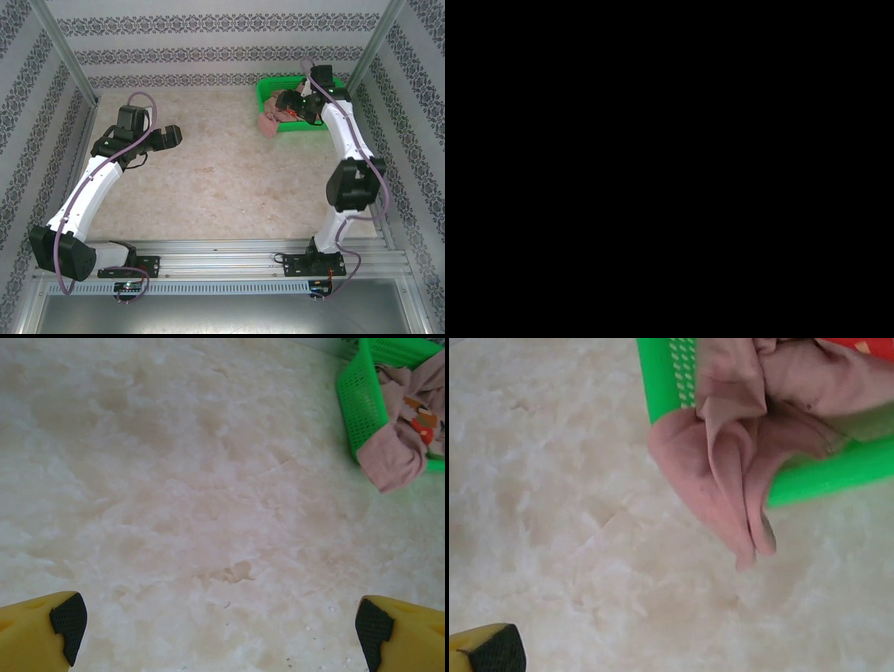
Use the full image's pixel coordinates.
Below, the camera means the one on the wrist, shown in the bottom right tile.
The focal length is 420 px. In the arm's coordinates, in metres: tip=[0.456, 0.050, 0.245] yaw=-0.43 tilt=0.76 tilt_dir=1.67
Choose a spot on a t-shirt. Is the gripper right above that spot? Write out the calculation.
T-shirt: at (783, 384)
Where the gripper would land: (848, 588)
Error right in the image ≈ -0.023 m
Error up in the image ≈ 0.128 m
Image right, in the arm's axes = (cos(yaw), sin(yaw)) = (cos(-0.43), sin(-0.43)) = (0.909, -0.417)
Image up, in the arm's axes = (-sin(yaw), cos(yaw)) = (0.417, 0.909)
Move = error right · image right + error up · image up = -0.023 · (0.909, -0.417) + 0.128 · (0.417, 0.909) = (0.032, 0.126) m
Goal = tip + move = (0.456, 0.050) + (0.032, 0.126) = (0.488, 0.176) m
Distance to move = √(0.032² + 0.126²) = 0.130 m
Lined up (within 0.02 m)? 0.130 ≥ 0.02, so no
